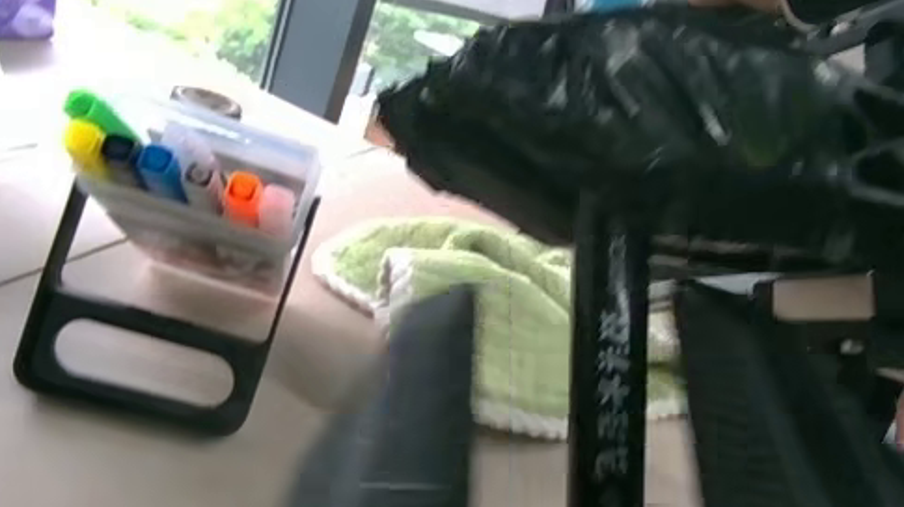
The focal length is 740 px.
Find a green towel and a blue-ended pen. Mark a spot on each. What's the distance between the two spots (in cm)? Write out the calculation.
Green towel: pixel (390, 263), depth: about 33.7 cm
Blue-ended pen: pixel (159, 170), depth: about 22.8 cm
Offset across the image: about 6.2 cm
Depth offset = 33.7 - 22.8 = 10.9 cm
Straight-line distance = sqrt(offset across the image^2 + depth offset^2) = sqrt(6.2^2 + 10.9^2) = 12.5 cm
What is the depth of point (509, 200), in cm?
10.1
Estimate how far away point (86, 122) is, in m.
0.22
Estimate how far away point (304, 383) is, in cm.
31.7
